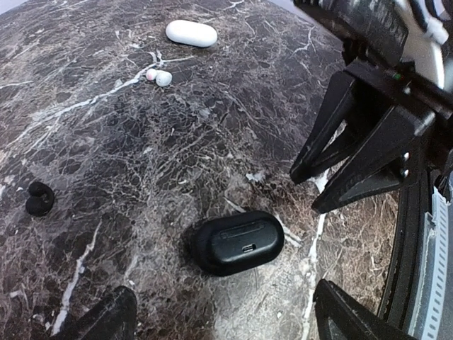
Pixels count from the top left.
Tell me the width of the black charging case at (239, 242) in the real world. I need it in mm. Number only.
38

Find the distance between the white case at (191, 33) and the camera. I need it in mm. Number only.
269

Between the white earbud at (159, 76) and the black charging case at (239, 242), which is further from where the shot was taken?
white earbud

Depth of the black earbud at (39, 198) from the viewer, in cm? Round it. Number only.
14

